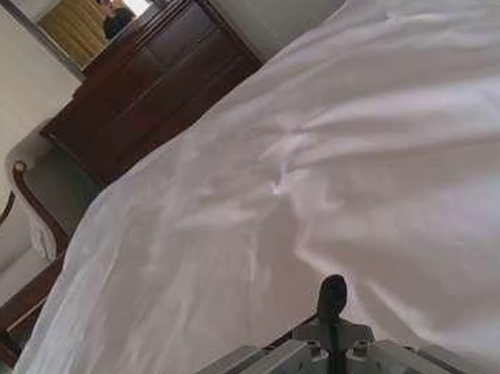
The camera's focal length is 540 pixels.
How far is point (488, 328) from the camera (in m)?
0.354
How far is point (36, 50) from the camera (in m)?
3.150
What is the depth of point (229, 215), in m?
0.781
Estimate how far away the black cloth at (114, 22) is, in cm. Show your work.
Actual span ~ 20.2 cm
Edge pixels: (104, 33), (128, 9)
Apparent span = sqrt((128 - 104)**2 + (33 - 9)**2) = 34 px
Depth = focal length * actual span / apparent span = 540 * 20.2 / 34 = 320.8 cm
